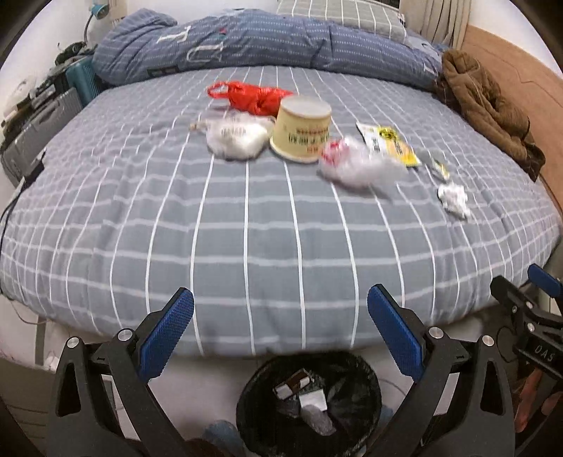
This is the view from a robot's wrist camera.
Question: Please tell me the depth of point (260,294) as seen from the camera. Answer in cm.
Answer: About 17.6 cm.

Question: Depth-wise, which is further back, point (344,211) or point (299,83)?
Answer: Point (299,83).

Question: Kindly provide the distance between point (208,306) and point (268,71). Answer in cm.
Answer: About 74.5 cm.

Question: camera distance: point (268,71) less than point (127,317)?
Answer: No.

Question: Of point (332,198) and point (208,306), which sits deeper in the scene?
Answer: Point (332,198).

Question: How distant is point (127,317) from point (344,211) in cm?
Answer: About 25.0 cm.

